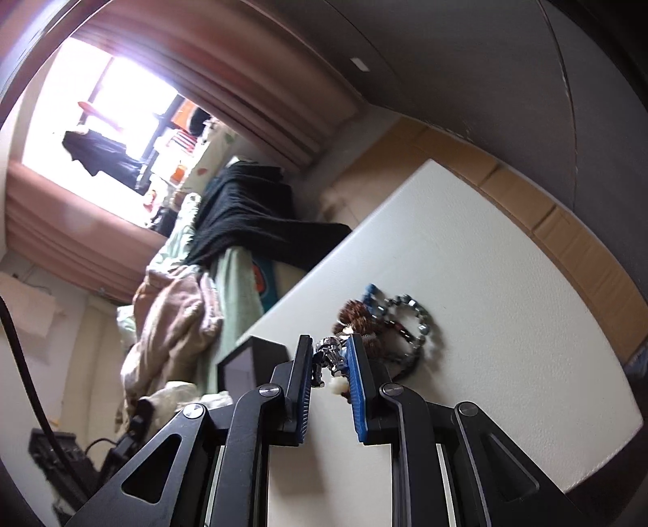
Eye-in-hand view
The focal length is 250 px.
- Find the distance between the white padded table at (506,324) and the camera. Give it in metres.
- 0.154 m
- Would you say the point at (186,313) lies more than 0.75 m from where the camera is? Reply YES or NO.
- NO
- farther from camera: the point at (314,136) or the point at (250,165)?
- The point at (314,136)
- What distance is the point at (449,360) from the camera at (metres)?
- 0.179 m
